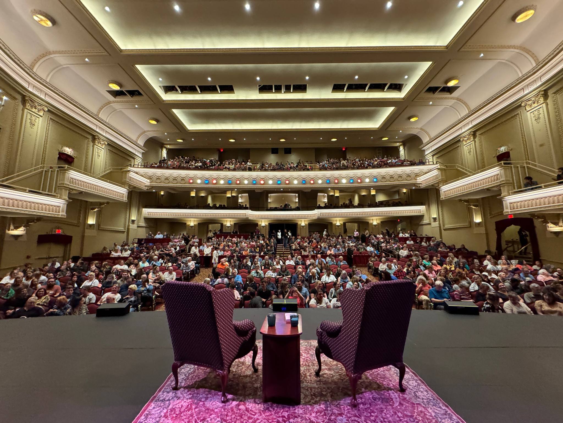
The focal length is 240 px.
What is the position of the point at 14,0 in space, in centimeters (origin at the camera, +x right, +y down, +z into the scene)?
(-715, -564, 636)

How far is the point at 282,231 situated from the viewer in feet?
59.6

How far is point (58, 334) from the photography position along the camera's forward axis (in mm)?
2896

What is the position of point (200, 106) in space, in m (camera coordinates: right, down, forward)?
(-3.93, -5.08, 11.48)

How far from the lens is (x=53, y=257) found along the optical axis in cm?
876

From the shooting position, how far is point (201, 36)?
816 cm

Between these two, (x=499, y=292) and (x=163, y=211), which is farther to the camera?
(x=163, y=211)

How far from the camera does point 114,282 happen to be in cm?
561

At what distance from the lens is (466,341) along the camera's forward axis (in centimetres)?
263

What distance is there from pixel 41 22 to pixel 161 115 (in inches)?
226

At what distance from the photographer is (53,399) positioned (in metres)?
1.75

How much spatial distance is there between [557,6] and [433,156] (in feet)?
26.9

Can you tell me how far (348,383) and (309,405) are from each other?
1.52 ft

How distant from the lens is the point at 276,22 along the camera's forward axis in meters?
7.64

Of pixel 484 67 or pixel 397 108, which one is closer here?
pixel 484 67

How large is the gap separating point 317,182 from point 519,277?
10908 mm

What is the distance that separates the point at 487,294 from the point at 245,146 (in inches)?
629

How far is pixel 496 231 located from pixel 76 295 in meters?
13.6

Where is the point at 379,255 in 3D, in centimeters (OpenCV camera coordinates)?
(424, 190, 1027)

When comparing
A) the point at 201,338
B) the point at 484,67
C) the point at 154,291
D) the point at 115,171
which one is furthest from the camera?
the point at 115,171

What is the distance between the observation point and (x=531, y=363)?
2168 millimetres

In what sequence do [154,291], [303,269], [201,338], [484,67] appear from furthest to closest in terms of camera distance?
1. [484,67]
2. [303,269]
3. [154,291]
4. [201,338]

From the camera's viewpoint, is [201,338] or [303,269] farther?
[303,269]
